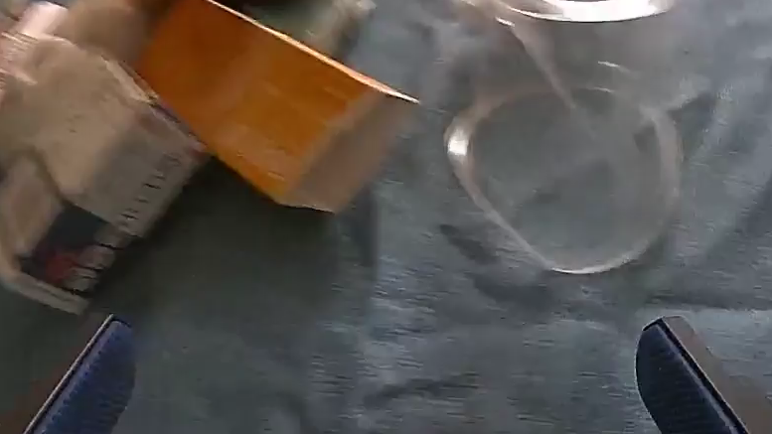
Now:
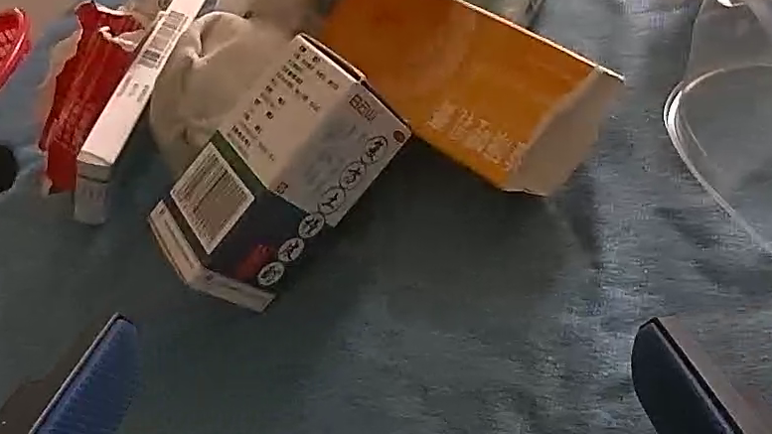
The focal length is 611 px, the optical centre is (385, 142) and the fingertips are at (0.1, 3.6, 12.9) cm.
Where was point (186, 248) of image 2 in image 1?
[2, 254]
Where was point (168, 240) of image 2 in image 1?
out of view
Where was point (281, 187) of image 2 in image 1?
[81, 198]
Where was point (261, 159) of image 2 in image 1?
[63, 172]
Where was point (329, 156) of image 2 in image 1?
[125, 171]
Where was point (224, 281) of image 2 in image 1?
[40, 285]
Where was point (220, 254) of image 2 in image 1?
[33, 260]
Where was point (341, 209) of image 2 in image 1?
[143, 220]
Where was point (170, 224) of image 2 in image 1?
out of view
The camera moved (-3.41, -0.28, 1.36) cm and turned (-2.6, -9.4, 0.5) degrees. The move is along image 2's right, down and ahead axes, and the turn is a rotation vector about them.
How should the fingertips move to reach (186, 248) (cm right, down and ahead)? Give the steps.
Match in image 1: (2, 254)
Lens distortion: too large to triangulate
Estimated depth: about 16.9 cm
Right of the camera: about -5.8 cm
Down from the camera: about 3.1 cm
Offset = (right, down, depth) - fingertips = (-5.8, 3.1, 16.9) - (0.1, 3.6, 12.9) = (-5.9, -0.5, 4.0) cm
If I closed now, would that point be between the fingertips? no
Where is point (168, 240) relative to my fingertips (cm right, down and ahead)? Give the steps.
Match in image 1: out of view, so can't triangulate
Estimated depth: about 17.4 cm
Right of the camera: about -6.5 cm
Down from the camera: about 2.9 cm
Offset = (right, down, depth) - fingertips = (-6.5, 2.9, 17.4) - (0.1, 3.6, 12.9) = (-6.6, -0.7, 4.5) cm
If I closed now, would that point be between the fingertips? no
